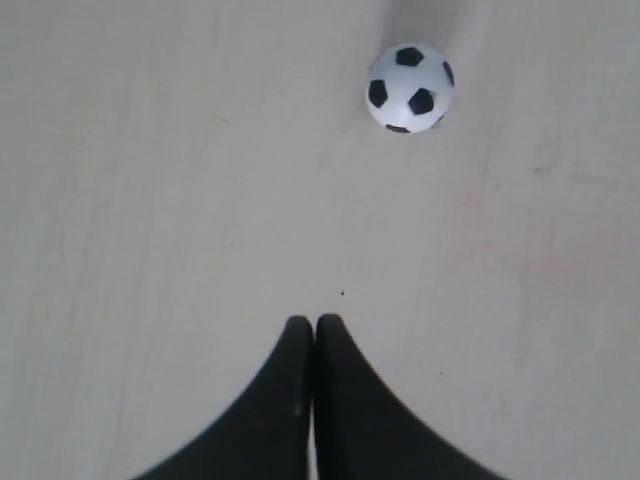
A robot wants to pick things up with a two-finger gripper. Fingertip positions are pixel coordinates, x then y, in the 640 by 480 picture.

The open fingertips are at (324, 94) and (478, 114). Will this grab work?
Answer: Yes

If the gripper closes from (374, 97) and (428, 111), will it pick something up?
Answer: No

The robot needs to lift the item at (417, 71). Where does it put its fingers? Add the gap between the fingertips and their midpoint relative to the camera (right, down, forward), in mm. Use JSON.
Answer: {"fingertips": [[356, 44], [446, 144]], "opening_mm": 57, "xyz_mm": [35, -53, 209]}

